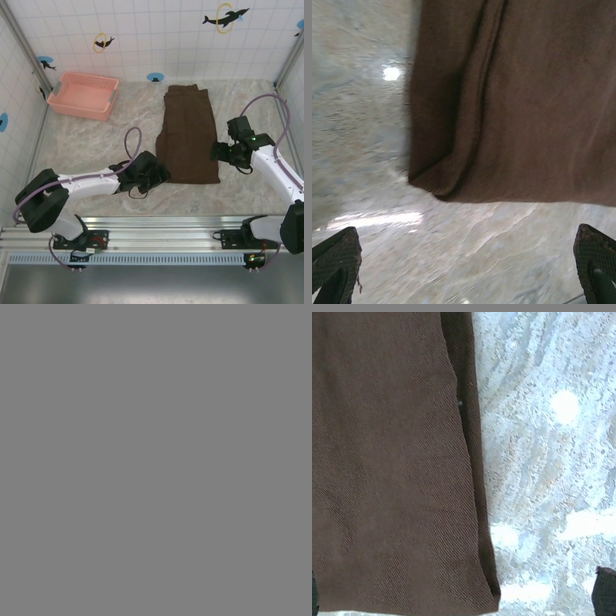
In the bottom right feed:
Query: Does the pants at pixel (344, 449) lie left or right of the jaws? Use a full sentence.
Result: To line up with the pants at pixel (344, 449), the gripper must shift left.
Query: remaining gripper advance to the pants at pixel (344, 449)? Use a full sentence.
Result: In the pointing direction, the distance still to close between the jaws and the pants at pixel (344, 449) is 4.9 in.
